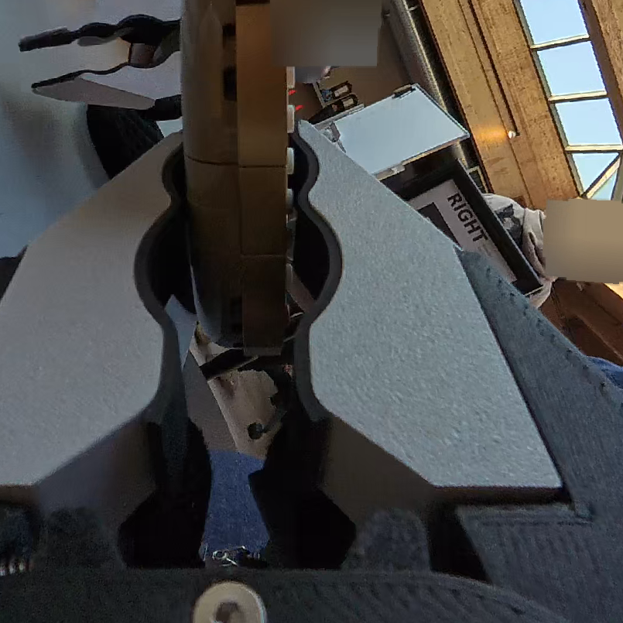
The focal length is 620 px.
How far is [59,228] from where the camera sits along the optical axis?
0.096 meters

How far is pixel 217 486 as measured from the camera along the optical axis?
352mm

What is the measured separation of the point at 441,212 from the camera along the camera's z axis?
100.4 cm

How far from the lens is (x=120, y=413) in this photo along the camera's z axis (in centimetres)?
7.3

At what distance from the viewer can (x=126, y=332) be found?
3.21 inches

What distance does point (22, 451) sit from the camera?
6.9 centimetres
